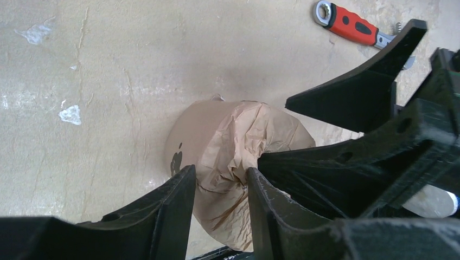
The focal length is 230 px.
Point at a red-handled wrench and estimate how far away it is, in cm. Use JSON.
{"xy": [340, 21], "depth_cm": 33.2}
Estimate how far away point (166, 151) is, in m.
0.238
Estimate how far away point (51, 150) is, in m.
0.202
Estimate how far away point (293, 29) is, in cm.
31.1
